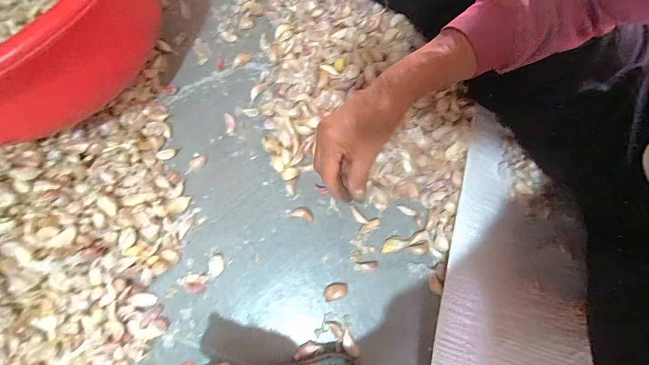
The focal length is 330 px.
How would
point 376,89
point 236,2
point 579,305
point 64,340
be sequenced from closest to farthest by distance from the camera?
point 376,89, point 64,340, point 579,305, point 236,2

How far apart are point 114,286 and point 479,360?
0.435m

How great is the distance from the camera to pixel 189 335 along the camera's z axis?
0.408 m

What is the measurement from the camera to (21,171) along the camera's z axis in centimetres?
37.2

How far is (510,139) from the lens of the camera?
437mm

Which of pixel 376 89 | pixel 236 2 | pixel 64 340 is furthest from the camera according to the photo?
pixel 236 2

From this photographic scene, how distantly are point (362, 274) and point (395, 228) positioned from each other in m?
0.073

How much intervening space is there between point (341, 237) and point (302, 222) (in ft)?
0.180

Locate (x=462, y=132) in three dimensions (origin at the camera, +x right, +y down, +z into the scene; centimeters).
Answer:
(17.6, -6.3, 42.5)

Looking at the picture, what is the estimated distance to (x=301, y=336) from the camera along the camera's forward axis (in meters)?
0.405

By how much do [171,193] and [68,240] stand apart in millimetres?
119

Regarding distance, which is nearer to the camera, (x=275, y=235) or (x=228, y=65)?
(x=275, y=235)

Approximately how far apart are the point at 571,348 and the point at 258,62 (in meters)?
0.553

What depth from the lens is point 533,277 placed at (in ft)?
1.379

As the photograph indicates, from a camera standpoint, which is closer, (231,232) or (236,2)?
(231,232)

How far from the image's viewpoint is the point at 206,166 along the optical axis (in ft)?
1.496

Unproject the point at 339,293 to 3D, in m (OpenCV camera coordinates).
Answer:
(0.018, 0.136, 0.406)

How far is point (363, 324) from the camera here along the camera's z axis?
16.05 inches

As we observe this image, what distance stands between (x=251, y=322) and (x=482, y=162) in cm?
35.2

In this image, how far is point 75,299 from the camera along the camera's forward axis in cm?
38.2

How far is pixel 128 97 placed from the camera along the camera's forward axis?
453mm

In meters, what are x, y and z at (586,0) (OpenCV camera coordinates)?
(0.223, -0.155, 0.285)

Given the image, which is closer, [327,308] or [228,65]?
[327,308]
